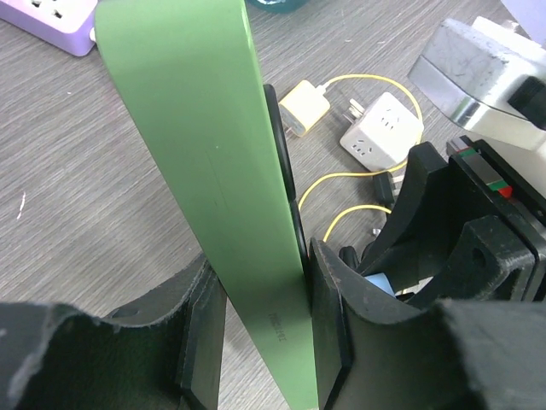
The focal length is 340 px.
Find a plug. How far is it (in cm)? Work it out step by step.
Position in the image: (380, 140)
Endpoints: (360, 161), (407, 109)
Size in pixels = sqrt((407 - 360)^2 + (161 - 109)^2) = 70 px
Physical size ≈ 7.2 cm
Depth = focal length * physical size / size in pixels = 340 * 7.2 / 70 = 35.0 cm
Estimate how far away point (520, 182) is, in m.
0.130
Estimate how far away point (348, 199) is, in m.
0.374
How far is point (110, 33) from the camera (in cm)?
6.6
